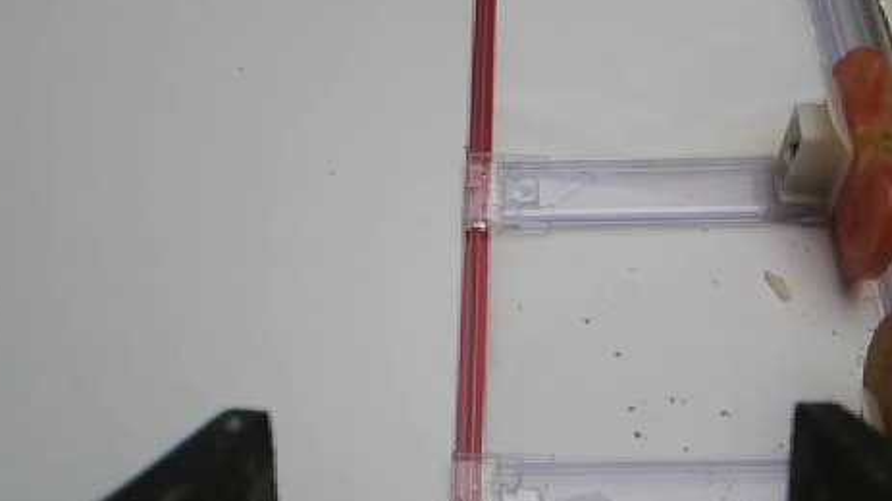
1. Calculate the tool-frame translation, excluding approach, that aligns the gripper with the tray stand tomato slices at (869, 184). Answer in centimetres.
Move 12.8 cm to the right and 3.3 cm down.
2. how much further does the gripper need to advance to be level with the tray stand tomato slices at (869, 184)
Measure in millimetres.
I'd say 231 mm.
